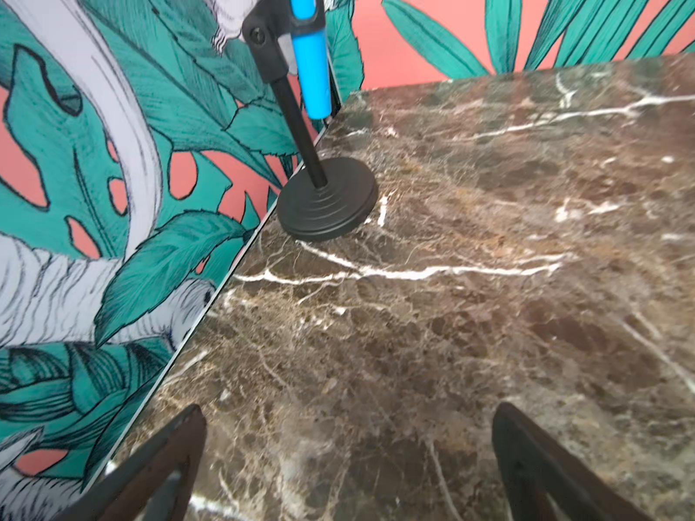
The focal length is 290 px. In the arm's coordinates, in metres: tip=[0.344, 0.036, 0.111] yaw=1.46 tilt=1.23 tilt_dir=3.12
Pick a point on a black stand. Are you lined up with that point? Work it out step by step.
Black stand: at (327, 199)
Where the gripper would land if it went straight down: (390, 470)
Error right in the picture ≈ -0.037 m
Error up in the picture ≈ 0.208 m
Picture right, in the arm's axes = (cos(yaw), sin(yaw)) = (cos(1.46), sin(1.46)) = (0.111, 0.994)
Picture up, in the arm's axes = (-sin(yaw), cos(yaw)) = (-0.994, 0.111)
Move = error right * picture right + error up * picture up = -0.037 * (0.111, 0.994) + 0.208 * (-0.994, 0.111) = (-0.211, -0.014) m
Target = tip + move = (0.344, 0.036) + (-0.211, -0.014) = (0.133, 0.022) m
Length of the move = sqrt((-0.211)^2 + (-0.014)^2) = 0.211 m
Lined up (within 0.02 m)? 0.211 >= 0.02, so no
